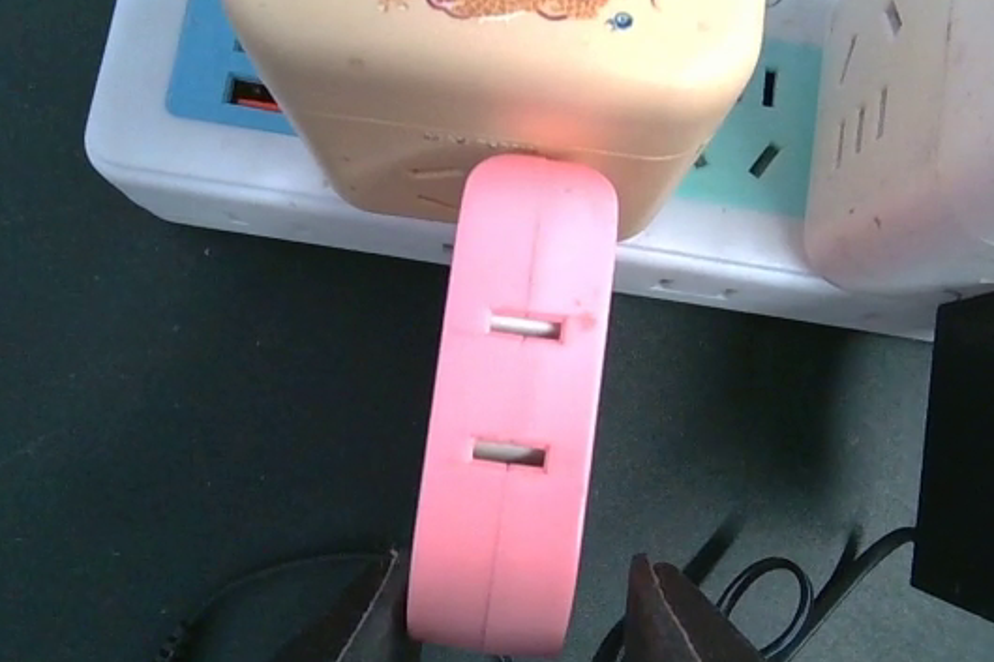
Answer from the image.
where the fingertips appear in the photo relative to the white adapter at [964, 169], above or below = below
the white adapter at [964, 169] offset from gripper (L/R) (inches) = 2 right
